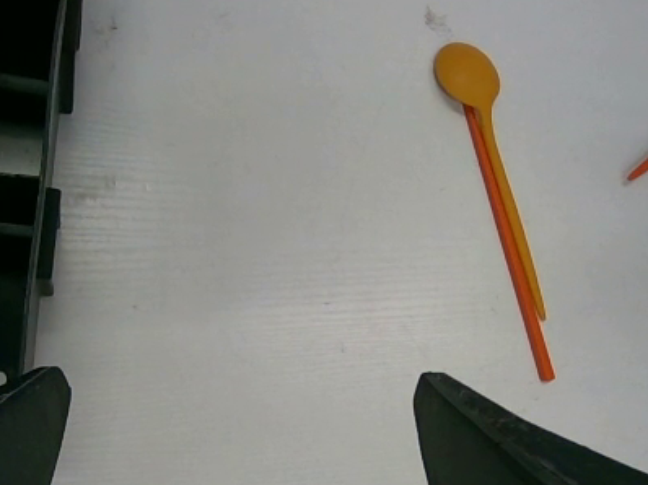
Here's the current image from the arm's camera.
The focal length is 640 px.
Question: Is the orange stick at <507, 236> lost if only the right half of the frame is kept?
Answer: no

Question: Scrolling through this picture from its lower end, which of the orange stick at <507, 236> or the orange spoon at <468, 75> do you come across first?
Answer: the orange stick

